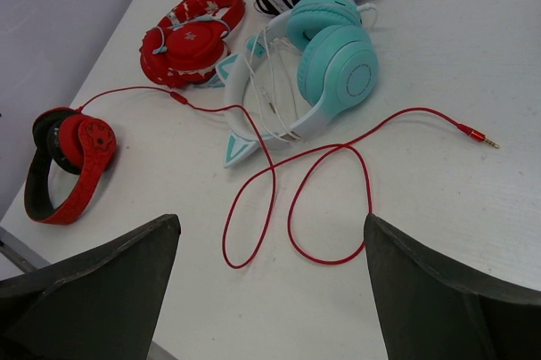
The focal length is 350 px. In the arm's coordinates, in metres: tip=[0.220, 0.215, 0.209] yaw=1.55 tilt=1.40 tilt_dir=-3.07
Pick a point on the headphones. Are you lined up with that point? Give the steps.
Headphones: at (181, 51)
Going straight down, the gripper lands at: (380, 298)
Offset right in the picture ≈ -0.215 m
Offset up in the picture ≈ 0.334 m
Picture right, in the arm's axes = (cos(yaw), sin(yaw)) = (cos(1.55), sin(1.55)) = (0.021, 1.000)
Picture up, in the arm's axes = (-sin(yaw), cos(yaw)) = (-1.000, 0.021)
Move = offset right · picture right + offset up · picture up = -0.215 · (0.021, 1.000) + 0.334 · (-1.000, 0.021) = (-0.339, -0.208) m
Goal = tip + move = (0.220, 0.215) + (-0.339, -0.208) = (-0.119, 0.007) m
Length of the move = √((-0.339)² + (-0.208)²) = 0.398 m
Lined up (within 0.02 m)? 0.398 ≥ 0.02, so no
